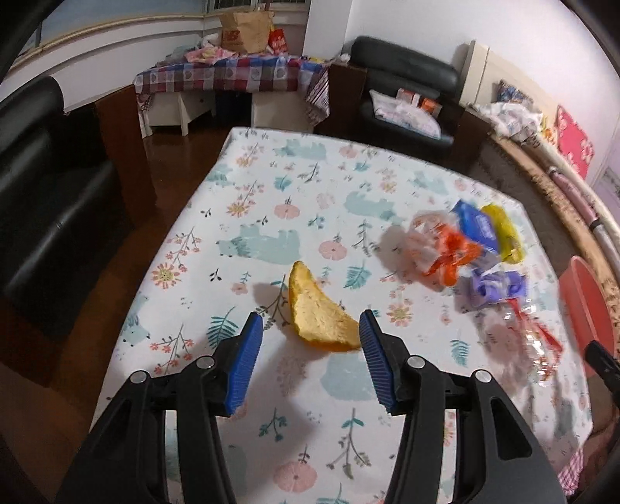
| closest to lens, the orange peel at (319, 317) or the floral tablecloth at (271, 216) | the orange peel |
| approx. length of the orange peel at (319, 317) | 2.2 inches |
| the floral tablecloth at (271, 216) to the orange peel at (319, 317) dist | 4.2 inches |
